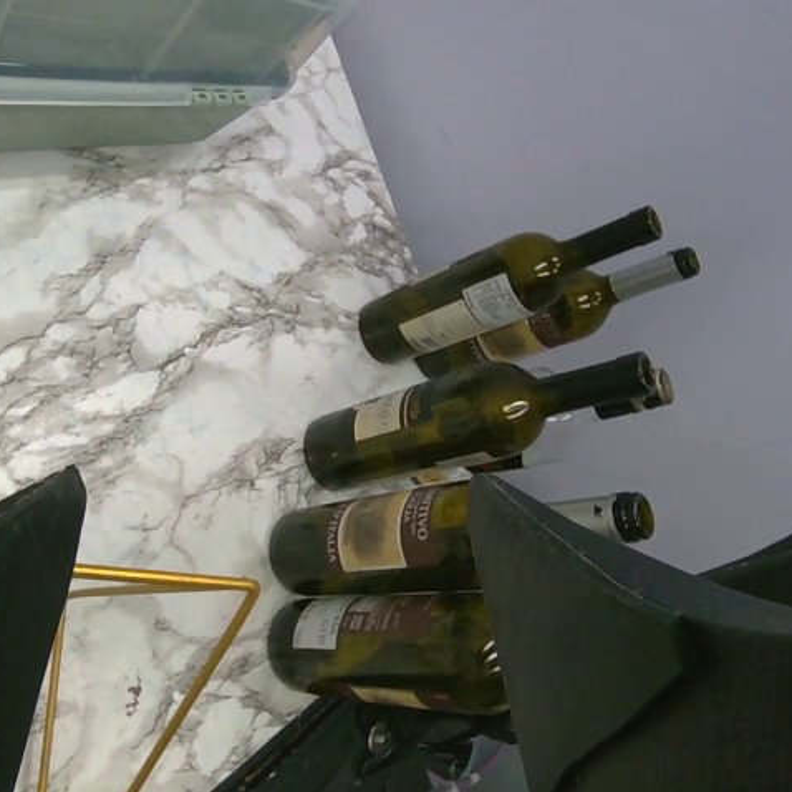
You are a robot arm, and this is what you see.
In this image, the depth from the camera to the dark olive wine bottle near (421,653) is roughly 0.41 meters.
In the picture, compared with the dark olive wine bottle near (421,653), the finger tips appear higher.
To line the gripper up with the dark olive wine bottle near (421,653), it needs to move 0.08 meters right.
